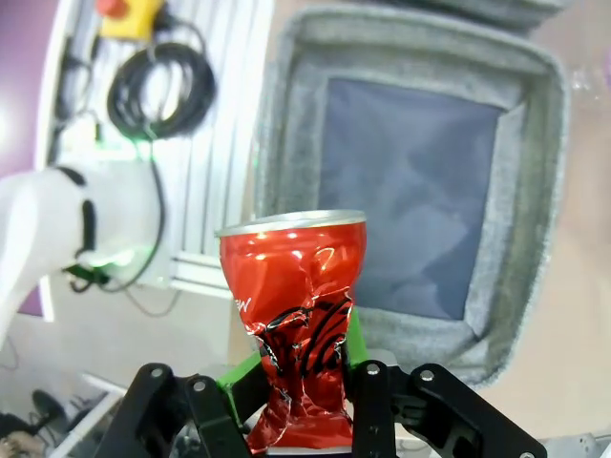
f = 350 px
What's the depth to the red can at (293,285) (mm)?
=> 103 millimeters.
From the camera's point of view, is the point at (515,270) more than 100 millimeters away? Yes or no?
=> Yes.
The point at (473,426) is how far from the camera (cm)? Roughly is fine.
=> 8 centimeters.
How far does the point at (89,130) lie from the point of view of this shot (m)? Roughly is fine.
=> 0.43 meters.
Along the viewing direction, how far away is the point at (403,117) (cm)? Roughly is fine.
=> 29 centimeters.
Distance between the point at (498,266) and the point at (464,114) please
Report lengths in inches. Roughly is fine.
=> 6 inches.
